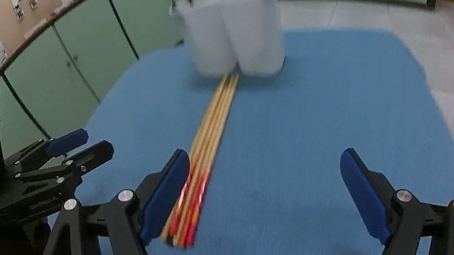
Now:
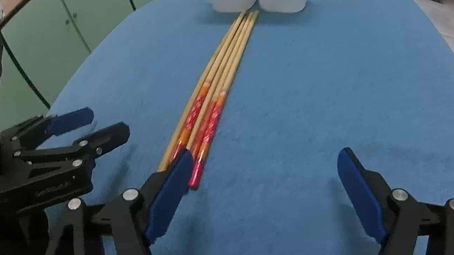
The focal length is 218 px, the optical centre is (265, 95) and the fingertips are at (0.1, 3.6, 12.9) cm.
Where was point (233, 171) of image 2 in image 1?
[224, 231]
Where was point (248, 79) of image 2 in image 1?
[229, 152]
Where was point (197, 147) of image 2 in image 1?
[190, 215]
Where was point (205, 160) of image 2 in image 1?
[198, 225]
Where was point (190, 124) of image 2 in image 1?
[184, 197]
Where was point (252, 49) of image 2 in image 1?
[234, 119]
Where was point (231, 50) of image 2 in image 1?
[214, 122]
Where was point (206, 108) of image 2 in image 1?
[195, 183]
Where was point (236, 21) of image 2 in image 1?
[219, 88]
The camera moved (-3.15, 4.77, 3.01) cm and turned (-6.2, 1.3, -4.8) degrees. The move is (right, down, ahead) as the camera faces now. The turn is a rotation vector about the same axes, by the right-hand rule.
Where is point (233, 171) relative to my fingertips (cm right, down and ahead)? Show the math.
Same point in image 1: (224, 231)
Lens distortion: too large to triangulate
Estimated depth ≈ 14.1 cm
Right of the camera ≈ -2.2 cm
Down from the camera ≈ 5.2 cm
From the fingertips = (right, down, depth) - fingertips = (-2.2, 5.2, 14.1) - (0.1, 3.6, 12.9) = (-2.3, 1.6, 1.2) cm
Between the fingers? maybe
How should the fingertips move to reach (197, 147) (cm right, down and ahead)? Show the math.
Same point in image 1: (190, 215)
Lens distortion: too large to triangulate
Estimated depth ≈ 14.8 cm
Right of the camera ≈ -4.9 cm
Down from the camera ≈ 3.7 cm
From the fingertips = (right, down, depth) - fingertips = (-4.9, 3.7, 14.8) - (0.1, 3.6, 12.9) = (-5.0, 0.1, 1.9) cm
Between the fingers? no
